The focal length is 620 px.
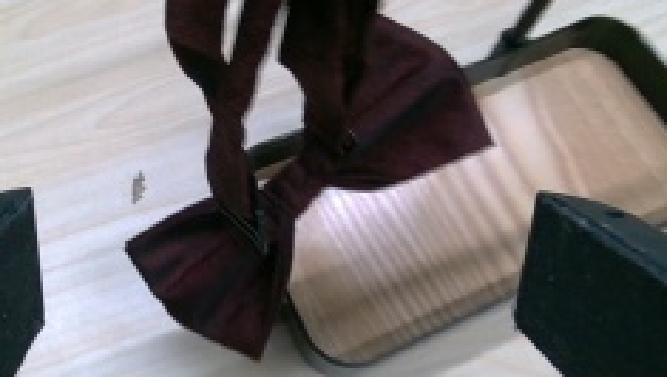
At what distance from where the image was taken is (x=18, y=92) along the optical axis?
287 millimetres

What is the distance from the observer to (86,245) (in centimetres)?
25.7

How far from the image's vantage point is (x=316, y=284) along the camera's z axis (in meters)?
0.252

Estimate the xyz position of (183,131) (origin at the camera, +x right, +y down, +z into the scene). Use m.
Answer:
(-0.072, -0.027, 0.288)

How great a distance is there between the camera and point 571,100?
1.012 ft

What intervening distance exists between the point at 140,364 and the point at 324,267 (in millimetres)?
85

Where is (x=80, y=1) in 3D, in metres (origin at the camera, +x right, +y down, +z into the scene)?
(-0.134, -0.100, 0.316)

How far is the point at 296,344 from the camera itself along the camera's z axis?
9.73 inches

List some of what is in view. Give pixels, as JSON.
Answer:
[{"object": "dark red bow tie", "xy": [404, 120]}]

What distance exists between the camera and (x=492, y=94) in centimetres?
30.5

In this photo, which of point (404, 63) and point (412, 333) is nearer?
point (404, 63)

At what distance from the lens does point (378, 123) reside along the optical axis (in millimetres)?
193

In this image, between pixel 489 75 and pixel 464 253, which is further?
pixel 489 75

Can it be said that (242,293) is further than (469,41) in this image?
No

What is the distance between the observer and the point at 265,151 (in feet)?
0.851

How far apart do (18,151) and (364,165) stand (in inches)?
6.89

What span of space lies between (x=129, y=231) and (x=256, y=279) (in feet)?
0.295

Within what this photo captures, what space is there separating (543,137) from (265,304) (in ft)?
0.535
